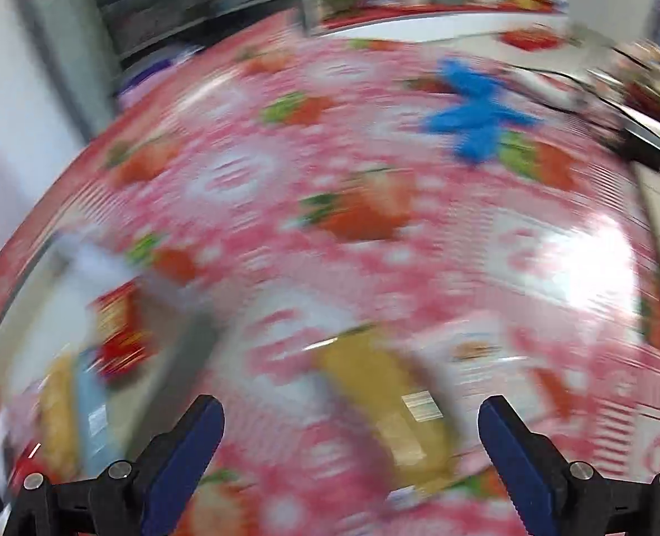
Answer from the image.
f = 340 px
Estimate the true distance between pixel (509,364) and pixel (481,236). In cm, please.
10.0 centimetres.

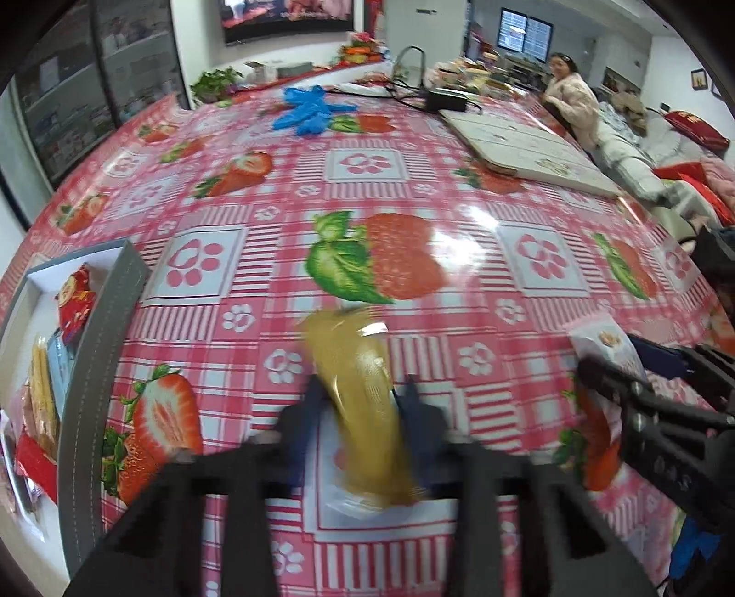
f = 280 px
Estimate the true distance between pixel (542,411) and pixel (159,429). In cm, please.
20.0 centimetres.

